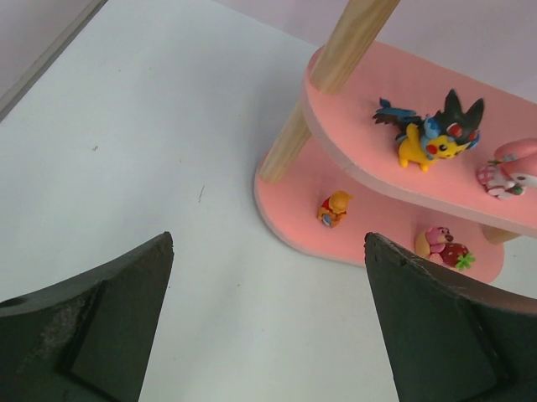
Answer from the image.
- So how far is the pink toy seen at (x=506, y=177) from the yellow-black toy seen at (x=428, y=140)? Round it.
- I get 9 centimetres.
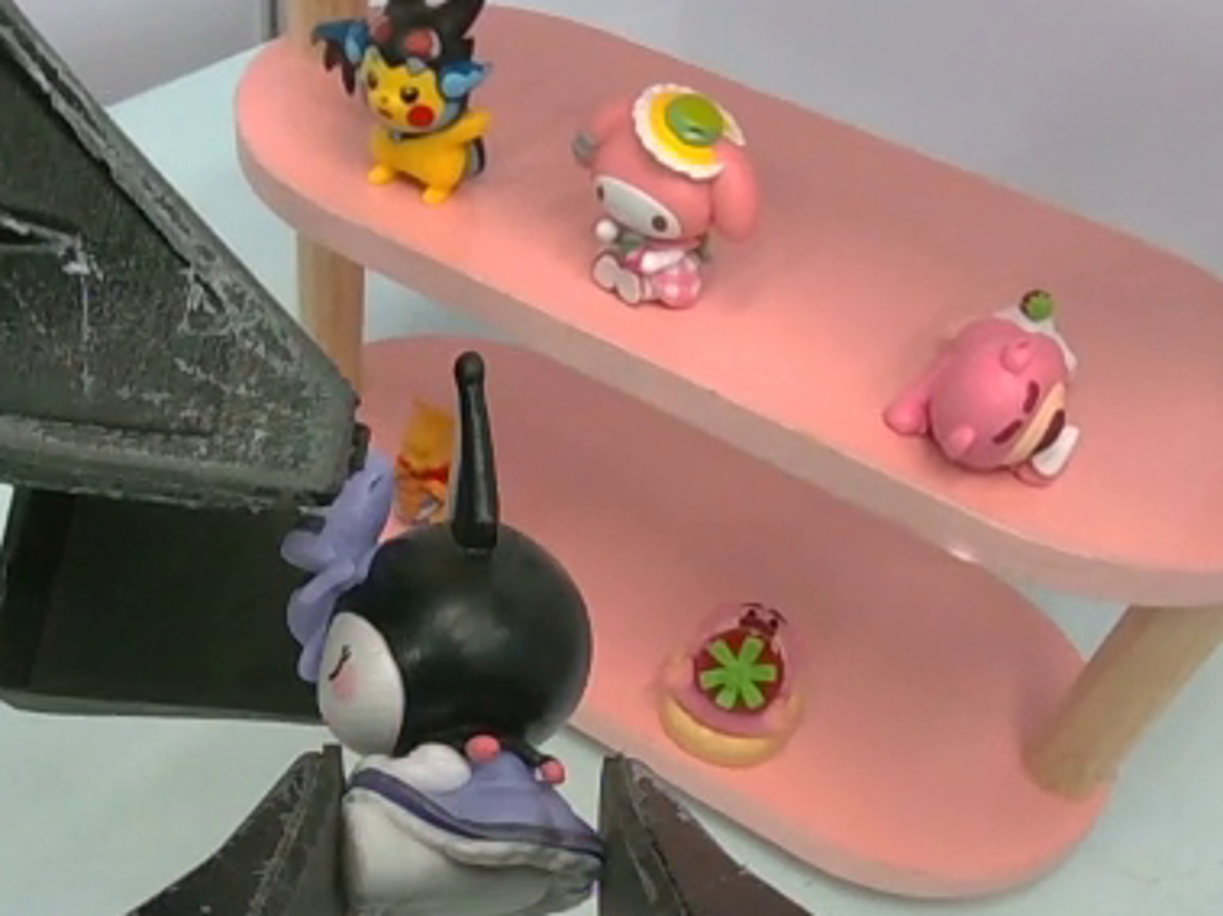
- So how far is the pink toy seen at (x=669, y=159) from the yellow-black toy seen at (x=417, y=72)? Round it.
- I get 8 centimetres.
